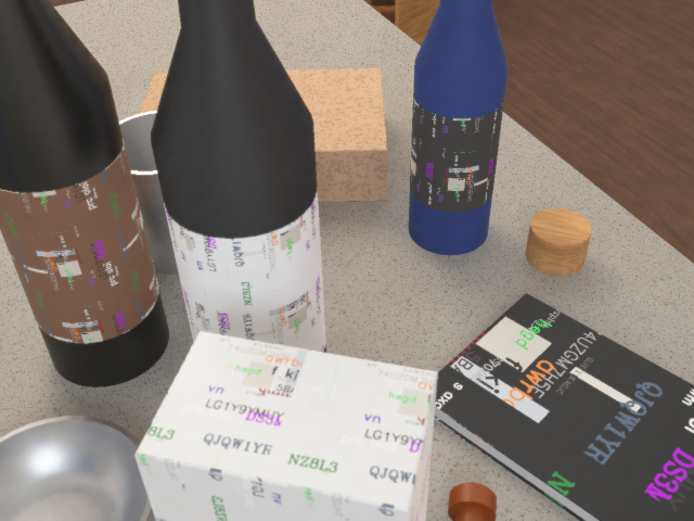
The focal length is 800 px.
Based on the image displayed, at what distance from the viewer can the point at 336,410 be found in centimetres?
28.8

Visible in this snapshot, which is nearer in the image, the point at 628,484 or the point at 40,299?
the point at 628,484

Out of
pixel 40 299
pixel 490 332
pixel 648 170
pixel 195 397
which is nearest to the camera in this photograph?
pixel 195 397

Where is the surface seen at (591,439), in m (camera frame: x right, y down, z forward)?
(0.137, 0.100, 0.450)

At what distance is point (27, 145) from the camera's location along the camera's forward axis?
1.259 feet

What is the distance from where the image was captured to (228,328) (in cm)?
41.2

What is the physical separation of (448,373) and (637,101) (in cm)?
163.9

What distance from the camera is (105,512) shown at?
430 millimetres

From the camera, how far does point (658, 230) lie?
1564mm

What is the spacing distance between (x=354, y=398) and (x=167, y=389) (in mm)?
238

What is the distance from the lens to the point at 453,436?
467 mm

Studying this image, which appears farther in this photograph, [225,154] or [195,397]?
[225,154]

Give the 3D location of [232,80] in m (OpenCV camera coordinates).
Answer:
(-0.048, -0.075, 0.336)

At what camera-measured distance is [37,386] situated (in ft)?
1.645

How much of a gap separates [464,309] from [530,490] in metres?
0.141

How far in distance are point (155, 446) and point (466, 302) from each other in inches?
12.30

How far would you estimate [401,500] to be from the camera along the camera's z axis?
0.260 m

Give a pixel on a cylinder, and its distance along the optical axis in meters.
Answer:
(557,241), 0.552 meters
